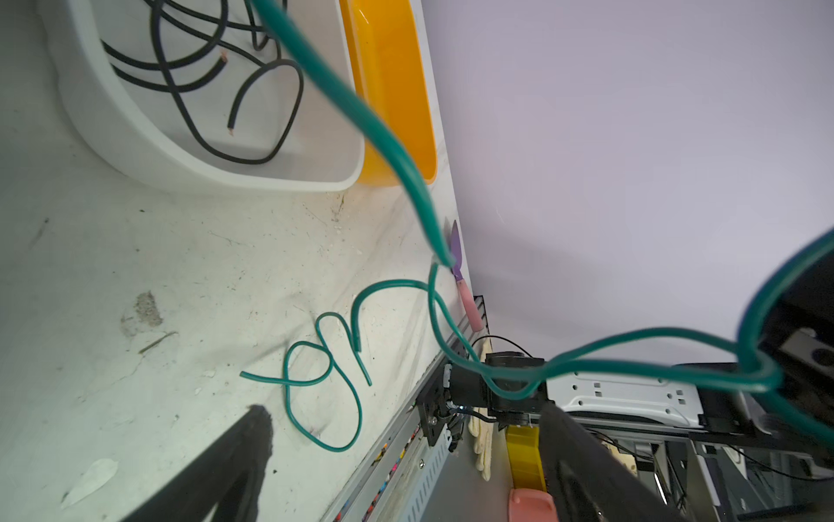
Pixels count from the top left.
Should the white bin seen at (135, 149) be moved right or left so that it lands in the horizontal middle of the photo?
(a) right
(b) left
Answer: a
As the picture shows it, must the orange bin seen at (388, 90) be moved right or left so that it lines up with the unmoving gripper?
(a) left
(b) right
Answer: b
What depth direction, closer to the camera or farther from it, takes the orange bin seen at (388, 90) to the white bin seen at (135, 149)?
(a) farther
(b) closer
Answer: b
